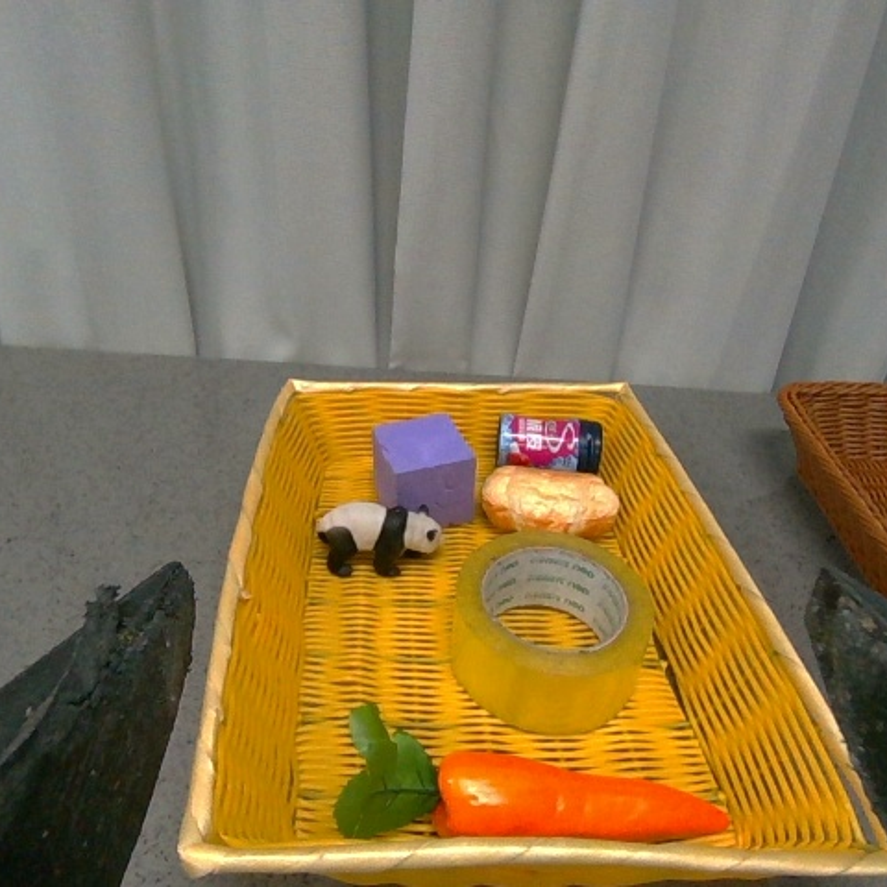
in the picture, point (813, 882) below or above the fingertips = below
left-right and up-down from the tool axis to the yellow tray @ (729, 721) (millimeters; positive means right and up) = (145, -241)
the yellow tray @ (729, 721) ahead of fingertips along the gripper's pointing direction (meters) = 0.179
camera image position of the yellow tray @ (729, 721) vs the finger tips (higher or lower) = lower
